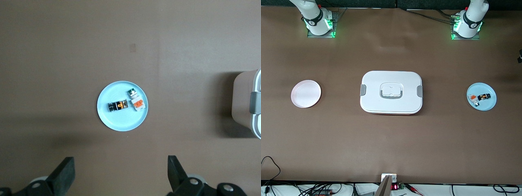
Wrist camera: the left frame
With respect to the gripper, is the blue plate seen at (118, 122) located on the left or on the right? left
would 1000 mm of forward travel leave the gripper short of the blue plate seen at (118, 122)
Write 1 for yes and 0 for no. 0
